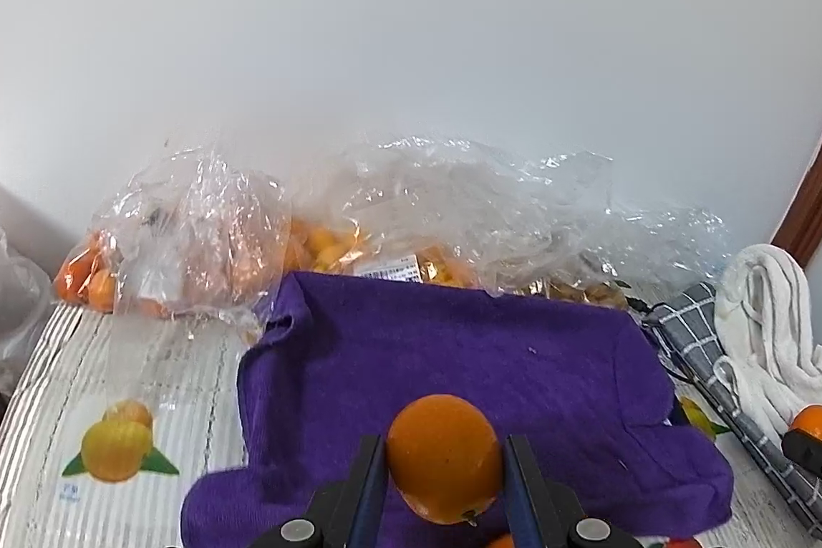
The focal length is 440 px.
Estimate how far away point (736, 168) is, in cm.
47.9
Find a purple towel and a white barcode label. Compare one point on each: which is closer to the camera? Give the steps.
Purple towel: at (349, 349), depth ≈ 34.0 cm
White barcode label: at (400, 268), depth ≈ 38.1 cm
Depths: 34.0 < 38.1
Answer: purple towel
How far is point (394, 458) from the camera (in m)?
0.115
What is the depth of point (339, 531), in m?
0.075
